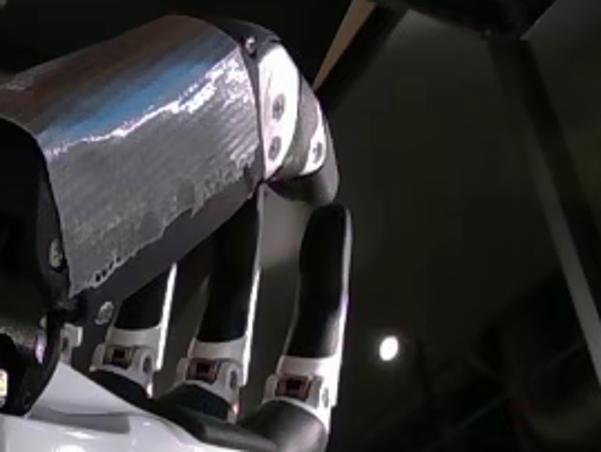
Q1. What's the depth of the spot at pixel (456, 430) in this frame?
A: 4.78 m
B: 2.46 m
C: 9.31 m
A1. A: 4.78 m

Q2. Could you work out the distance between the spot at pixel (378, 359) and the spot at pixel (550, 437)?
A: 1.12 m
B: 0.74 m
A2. A: 1.12 m

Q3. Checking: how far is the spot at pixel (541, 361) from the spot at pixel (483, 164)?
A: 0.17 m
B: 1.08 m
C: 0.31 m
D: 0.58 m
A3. B: 1.08 m

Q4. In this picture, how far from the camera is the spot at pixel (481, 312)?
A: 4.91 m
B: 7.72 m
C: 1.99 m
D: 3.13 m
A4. A: 4.91 m

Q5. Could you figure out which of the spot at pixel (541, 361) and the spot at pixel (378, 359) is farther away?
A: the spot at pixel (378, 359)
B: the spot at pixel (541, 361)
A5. A: the spot at pixel (378, 359)

